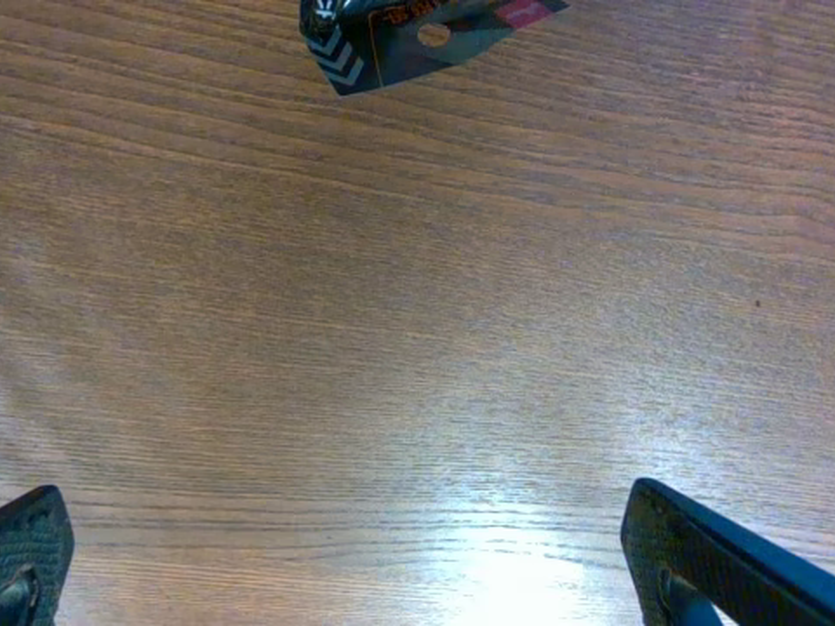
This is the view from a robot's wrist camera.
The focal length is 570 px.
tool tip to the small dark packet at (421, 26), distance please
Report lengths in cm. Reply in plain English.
Distance from the claw tips to the small dark packet at (421, 26) is estimated at 14.7 centimetres.
